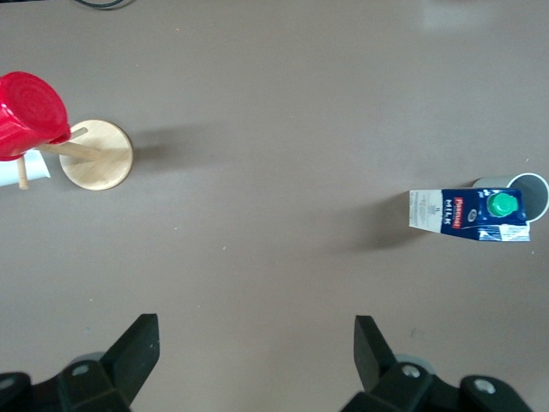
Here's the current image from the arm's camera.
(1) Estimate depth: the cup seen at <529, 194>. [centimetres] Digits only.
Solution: 58.8
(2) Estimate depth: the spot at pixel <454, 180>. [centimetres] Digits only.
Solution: 64.3
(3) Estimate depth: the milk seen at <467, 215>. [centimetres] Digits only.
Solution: 47.0
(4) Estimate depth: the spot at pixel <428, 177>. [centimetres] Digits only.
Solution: 64.0
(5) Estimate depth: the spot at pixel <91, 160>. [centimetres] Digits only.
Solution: 58.6
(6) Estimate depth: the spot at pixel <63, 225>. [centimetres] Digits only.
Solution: 60.3
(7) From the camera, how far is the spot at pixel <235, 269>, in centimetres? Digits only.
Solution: 62.7
